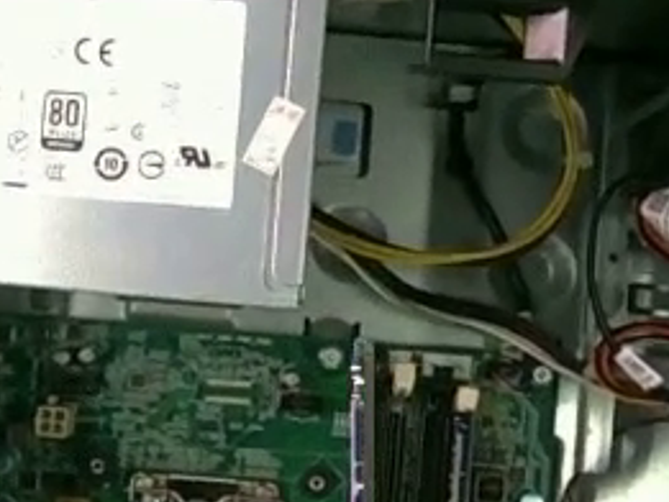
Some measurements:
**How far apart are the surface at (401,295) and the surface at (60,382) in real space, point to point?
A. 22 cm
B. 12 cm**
B. 12 cm

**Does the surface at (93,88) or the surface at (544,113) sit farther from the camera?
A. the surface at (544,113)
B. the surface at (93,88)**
A. the surface at (544,113)

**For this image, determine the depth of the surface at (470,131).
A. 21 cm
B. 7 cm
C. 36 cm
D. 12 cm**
C. 36 cm

